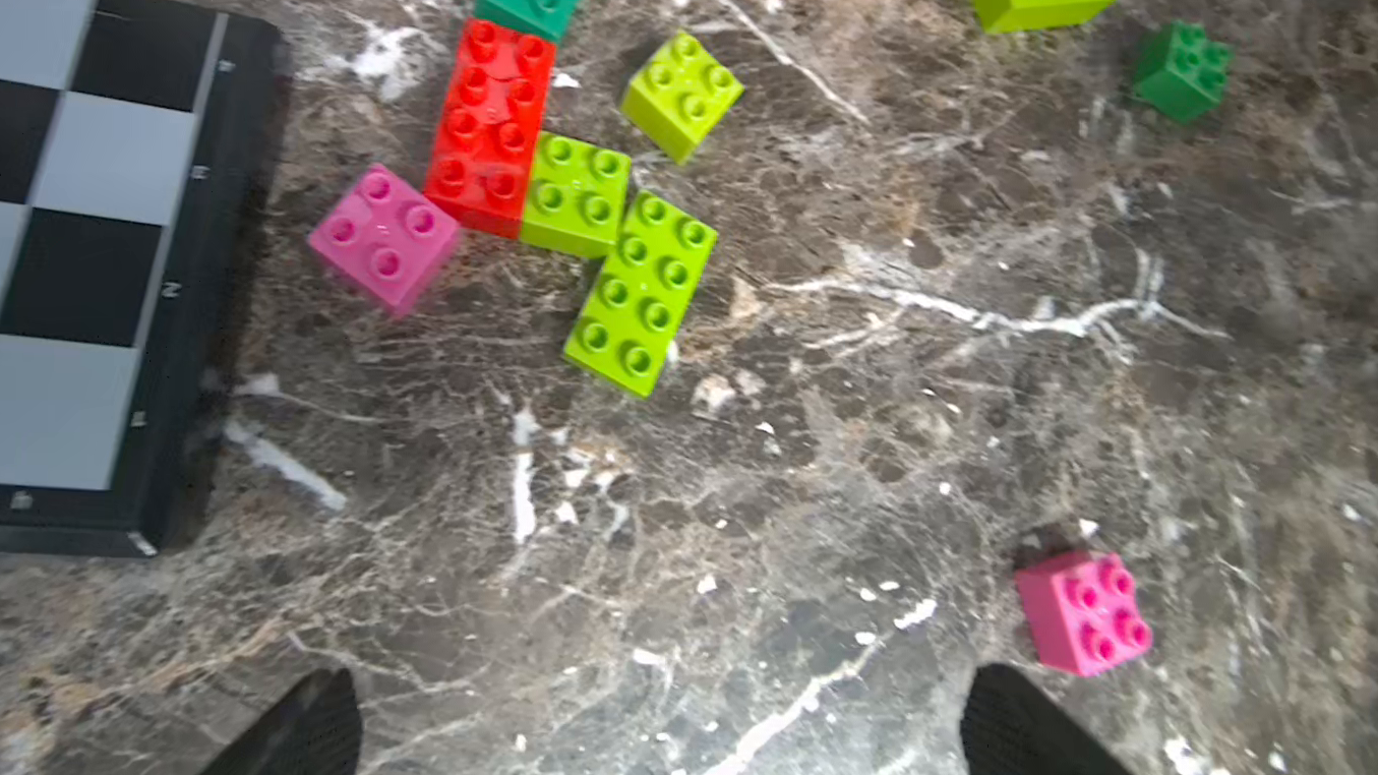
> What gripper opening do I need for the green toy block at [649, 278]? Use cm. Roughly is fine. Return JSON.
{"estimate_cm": 3}
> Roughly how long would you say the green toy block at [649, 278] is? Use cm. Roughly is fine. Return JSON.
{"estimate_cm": 6}
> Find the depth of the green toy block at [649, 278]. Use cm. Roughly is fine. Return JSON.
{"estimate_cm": 24}
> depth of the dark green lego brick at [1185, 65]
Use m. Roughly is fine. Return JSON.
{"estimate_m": 0.32}
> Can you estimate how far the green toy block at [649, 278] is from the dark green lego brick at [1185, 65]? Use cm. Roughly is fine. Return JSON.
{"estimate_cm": 28}
